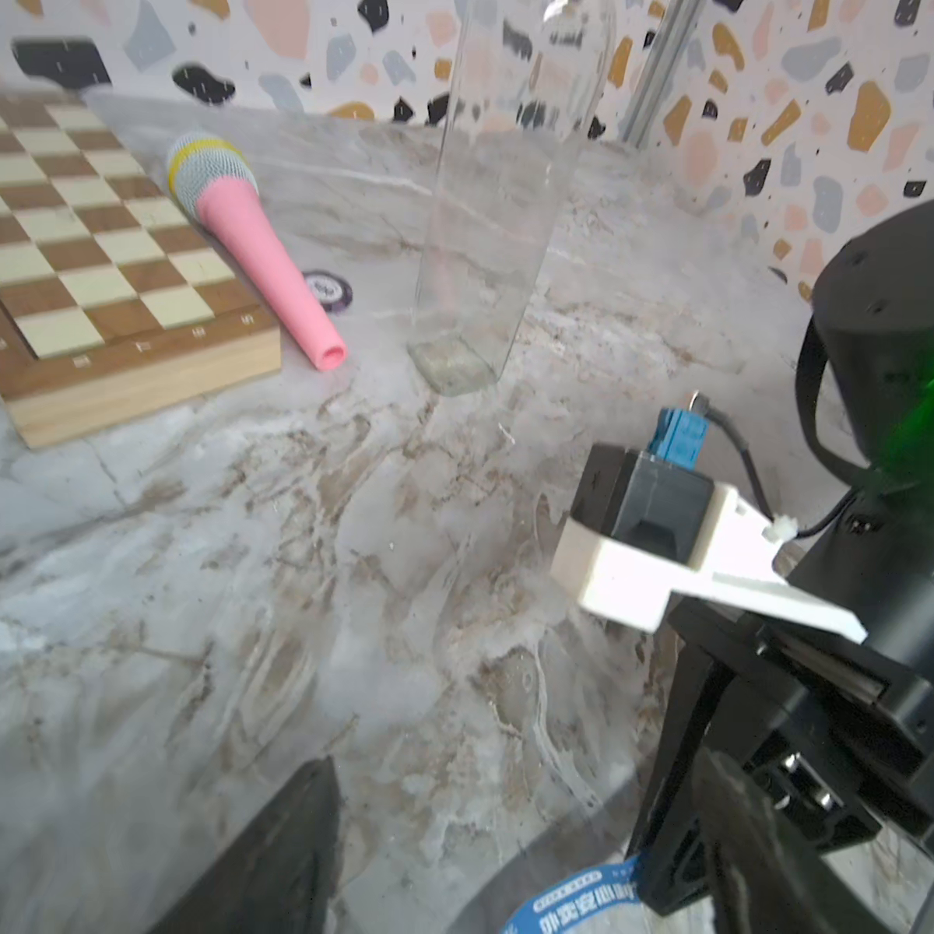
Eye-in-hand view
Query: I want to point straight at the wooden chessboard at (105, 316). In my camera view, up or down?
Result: up
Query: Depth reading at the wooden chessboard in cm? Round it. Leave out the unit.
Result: 25
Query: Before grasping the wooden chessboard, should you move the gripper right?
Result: no
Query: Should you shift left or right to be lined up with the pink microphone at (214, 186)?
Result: left
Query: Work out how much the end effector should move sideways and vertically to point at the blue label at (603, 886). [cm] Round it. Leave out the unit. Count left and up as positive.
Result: -3, -11
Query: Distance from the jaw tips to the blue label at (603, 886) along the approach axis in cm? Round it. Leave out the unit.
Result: 4
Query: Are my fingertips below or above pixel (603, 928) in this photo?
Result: above
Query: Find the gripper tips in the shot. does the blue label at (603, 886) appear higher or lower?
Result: lower
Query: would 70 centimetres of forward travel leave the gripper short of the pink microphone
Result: no
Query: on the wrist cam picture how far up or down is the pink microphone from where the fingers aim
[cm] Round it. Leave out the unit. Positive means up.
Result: +10
